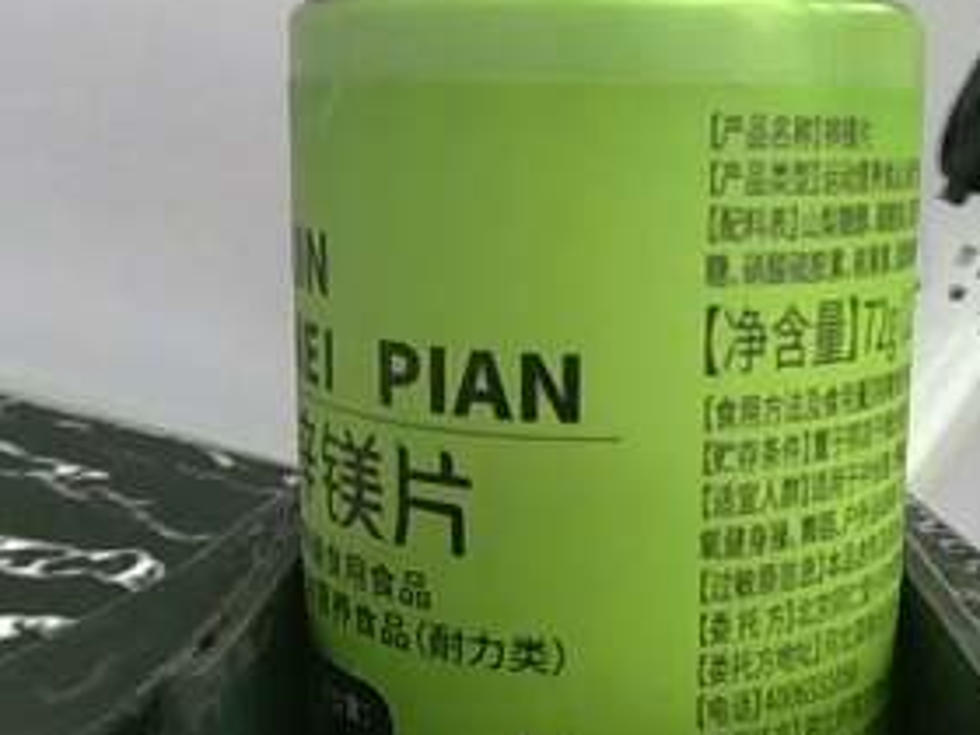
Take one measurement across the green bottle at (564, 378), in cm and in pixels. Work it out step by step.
Actual size ≈ 4.6 cm
Endpoints: (299, 378), (908, 378)
Size in pixels = 908 − 299 = 609 px
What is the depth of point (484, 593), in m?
0.09
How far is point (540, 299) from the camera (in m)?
0.09
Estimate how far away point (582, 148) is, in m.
0.09
